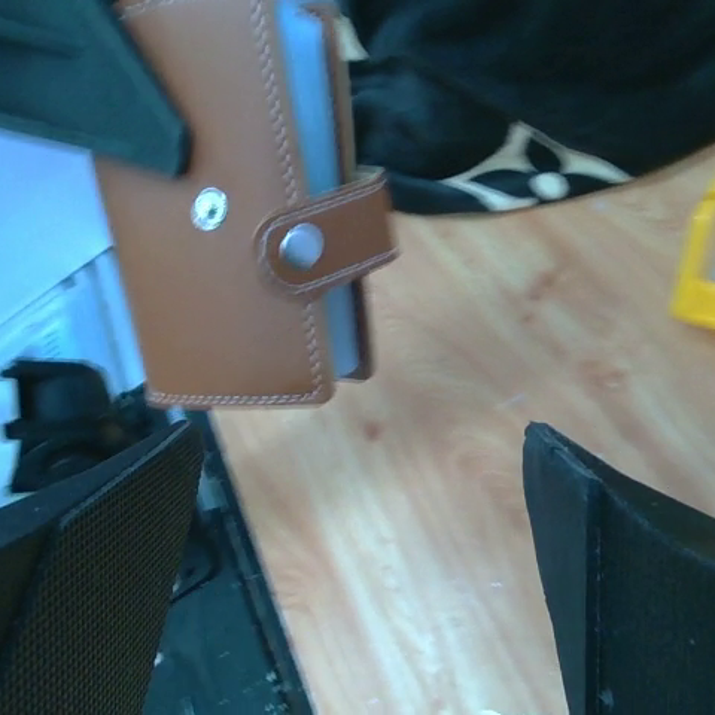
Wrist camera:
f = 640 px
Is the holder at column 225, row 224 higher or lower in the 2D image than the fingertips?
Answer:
Higher.
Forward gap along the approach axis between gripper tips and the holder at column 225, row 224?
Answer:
~4.4cm.
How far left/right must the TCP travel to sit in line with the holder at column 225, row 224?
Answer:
Left: 3.4cm.
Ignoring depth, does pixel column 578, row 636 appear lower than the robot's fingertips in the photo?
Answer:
Yes.
